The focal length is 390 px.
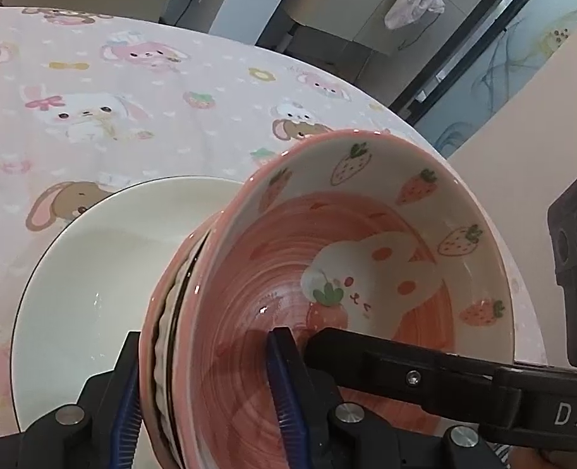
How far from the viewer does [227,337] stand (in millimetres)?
120

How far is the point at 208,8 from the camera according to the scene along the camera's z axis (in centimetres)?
134.7

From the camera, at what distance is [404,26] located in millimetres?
1739

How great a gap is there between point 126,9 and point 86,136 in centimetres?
109.6

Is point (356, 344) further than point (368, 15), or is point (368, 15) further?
point (368, 15)

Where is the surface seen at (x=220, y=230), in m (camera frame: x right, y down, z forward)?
(-0.014, -0.001, 0.080)

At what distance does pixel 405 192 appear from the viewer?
0.433 feet

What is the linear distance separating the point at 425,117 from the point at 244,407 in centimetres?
240.9

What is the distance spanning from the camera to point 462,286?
14.2 centimetres

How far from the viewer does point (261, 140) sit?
346mm

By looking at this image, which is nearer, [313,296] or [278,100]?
[313,296]

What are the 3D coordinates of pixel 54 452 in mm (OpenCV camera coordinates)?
(-42, 42, 54)

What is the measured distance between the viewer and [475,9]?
1668 mm

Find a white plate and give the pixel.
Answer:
(84,294)

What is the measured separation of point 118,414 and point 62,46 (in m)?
0.342

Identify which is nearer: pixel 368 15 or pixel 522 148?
pixel 522 148

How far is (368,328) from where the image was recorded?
0.158m

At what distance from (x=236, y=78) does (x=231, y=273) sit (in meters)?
0.322
